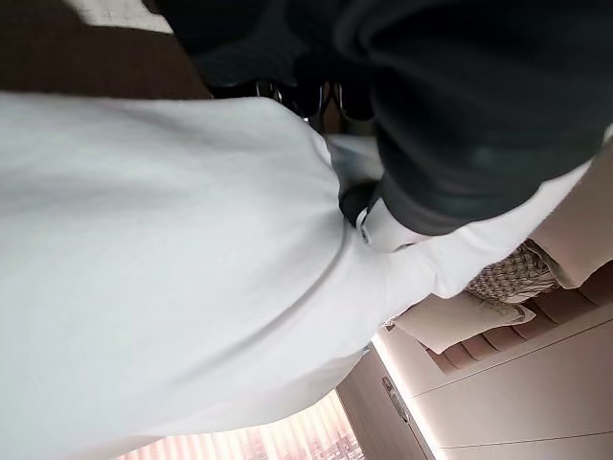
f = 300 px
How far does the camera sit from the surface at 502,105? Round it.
~0.07 m

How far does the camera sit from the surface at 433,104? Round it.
~0.07 m

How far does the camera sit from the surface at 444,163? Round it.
~0.08 m

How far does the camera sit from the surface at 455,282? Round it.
~0.15 m

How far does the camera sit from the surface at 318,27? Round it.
~0.12 m

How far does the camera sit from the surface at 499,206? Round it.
~0.10 m

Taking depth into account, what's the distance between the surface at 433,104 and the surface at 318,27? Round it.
~0.07 m

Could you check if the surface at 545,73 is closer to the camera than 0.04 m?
Nope

